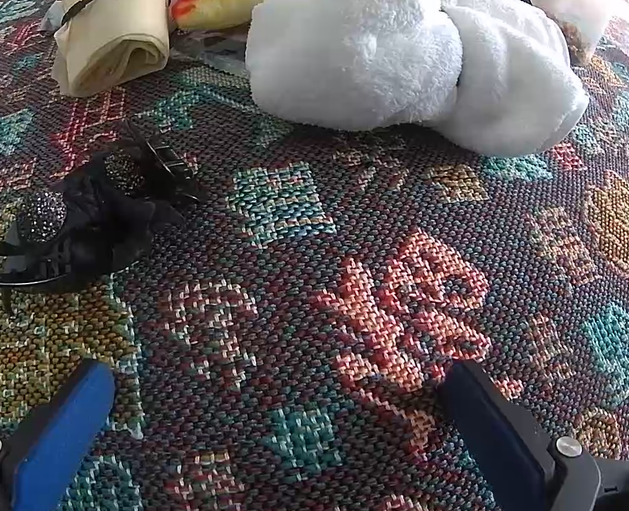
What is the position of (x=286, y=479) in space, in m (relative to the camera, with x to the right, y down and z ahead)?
(-0.007, 0.065, 0.099)

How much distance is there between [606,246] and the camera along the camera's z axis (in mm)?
153

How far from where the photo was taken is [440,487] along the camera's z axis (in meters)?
0.101

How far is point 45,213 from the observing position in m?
0.094

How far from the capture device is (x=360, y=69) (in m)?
0.128

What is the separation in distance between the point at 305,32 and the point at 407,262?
9.3 centimetres

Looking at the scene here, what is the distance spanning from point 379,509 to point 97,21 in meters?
0.240

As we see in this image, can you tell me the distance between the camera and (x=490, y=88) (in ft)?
0.465

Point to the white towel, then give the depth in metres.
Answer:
(398, 51), 0.127 metres

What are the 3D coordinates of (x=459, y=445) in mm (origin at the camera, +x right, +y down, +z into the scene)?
(47, 60, 108)

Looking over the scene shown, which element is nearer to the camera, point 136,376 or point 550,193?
point 136,376

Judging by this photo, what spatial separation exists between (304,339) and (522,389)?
8.0 cm

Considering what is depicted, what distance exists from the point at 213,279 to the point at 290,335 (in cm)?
3.3

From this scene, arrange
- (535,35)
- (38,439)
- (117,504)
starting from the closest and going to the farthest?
(38,439)
(117,504)
(535,35)

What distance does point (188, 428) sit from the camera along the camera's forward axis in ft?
0.342

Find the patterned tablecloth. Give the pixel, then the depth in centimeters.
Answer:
[303,259], 13.5 centimeters

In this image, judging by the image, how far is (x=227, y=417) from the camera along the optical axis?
0.107m

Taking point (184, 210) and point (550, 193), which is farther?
point (550, 193)

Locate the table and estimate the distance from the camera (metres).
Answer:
(335, 297), 0.129 metres

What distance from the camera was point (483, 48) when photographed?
0.446 ft
